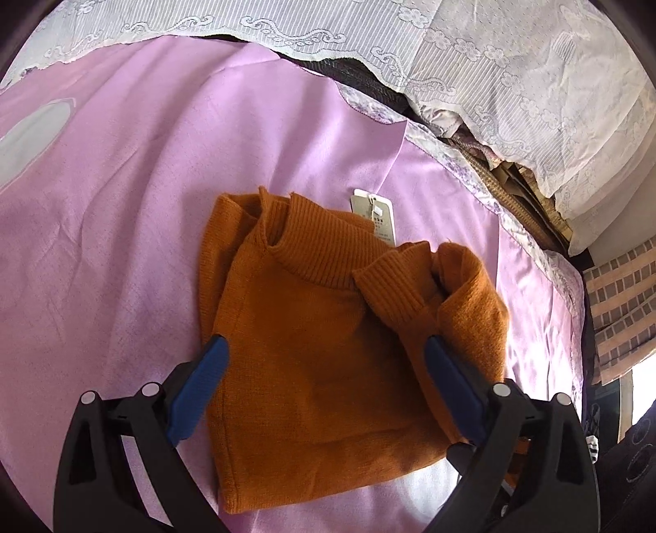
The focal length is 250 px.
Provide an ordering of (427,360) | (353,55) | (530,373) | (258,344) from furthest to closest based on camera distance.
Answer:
(353,55)
(530,373)
(258,344)
(427,360)

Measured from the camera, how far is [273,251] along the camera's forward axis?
13.5 cm

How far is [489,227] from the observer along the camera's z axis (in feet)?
1.091

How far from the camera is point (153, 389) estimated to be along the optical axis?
0.064 metres

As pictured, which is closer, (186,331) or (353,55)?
(186,331)

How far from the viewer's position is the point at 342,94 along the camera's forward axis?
1.028ft

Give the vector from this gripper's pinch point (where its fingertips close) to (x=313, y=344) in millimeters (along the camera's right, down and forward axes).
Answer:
(-6, 6, 3)

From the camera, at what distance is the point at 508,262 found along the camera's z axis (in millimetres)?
339

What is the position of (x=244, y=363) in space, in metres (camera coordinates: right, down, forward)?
(-0.039, 0.046, 0.113)

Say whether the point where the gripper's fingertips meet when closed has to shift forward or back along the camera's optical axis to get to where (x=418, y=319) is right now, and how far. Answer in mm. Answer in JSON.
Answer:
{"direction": "back", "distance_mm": 19}

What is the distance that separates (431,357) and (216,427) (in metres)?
0.105

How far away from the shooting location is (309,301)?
0.466 feet

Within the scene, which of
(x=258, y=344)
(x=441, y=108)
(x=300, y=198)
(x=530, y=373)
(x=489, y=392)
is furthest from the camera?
(x=441, y=108)

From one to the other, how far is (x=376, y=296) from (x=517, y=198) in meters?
0.623

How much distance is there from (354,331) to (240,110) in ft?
0.732

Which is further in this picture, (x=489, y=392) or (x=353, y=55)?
(x=353, y=55)

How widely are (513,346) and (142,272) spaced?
1.378 feet

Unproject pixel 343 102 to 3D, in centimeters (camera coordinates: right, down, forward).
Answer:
(2.5, -23.2, 29.6)

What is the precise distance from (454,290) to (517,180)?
591mm

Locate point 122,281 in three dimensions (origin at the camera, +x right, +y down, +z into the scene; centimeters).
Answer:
(-11.1, 0.7, 10.5)

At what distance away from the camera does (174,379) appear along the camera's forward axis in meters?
0.072

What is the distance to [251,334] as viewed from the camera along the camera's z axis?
0.120 m

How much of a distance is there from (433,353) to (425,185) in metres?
0.268

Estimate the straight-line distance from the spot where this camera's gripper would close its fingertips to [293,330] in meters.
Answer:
0.017

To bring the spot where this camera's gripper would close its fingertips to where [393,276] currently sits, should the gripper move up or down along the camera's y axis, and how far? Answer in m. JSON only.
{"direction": "up", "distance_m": 0.031}

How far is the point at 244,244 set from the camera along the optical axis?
0.128 m
